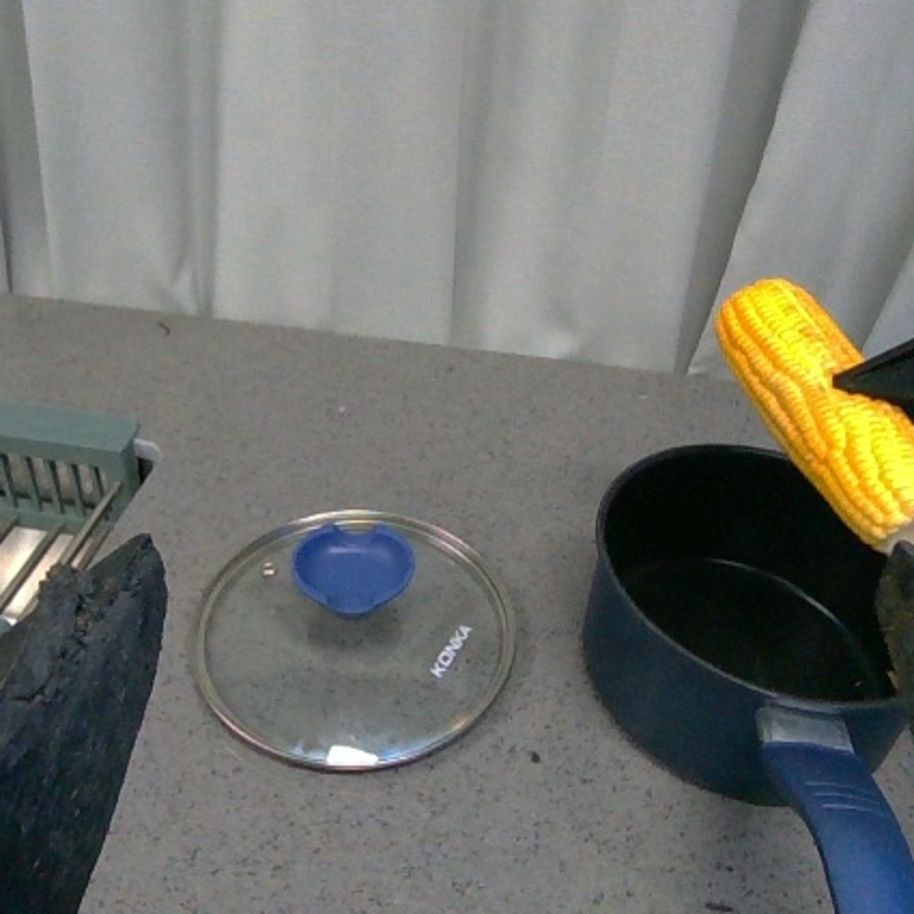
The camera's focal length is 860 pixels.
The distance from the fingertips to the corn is 241 mm.
